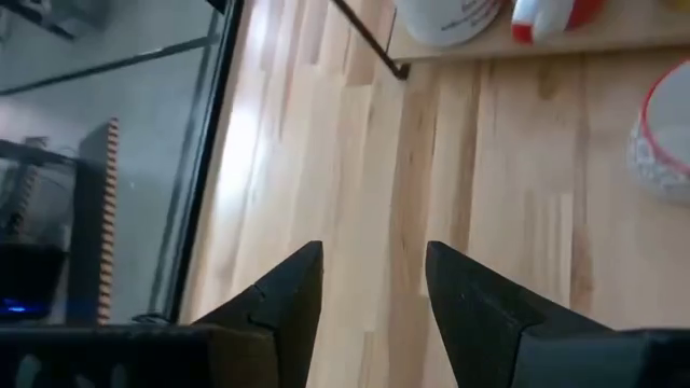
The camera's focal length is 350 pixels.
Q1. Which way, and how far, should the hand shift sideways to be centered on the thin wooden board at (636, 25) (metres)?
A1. Right: 0.22 metres

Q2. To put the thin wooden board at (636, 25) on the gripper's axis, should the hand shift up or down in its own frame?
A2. Up

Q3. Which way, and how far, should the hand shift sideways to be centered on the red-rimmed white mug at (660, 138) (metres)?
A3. Right: 0.18 metres

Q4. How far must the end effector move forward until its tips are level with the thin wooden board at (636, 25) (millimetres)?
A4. 211 millimetres

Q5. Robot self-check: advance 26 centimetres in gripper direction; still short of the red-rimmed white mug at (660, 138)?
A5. No

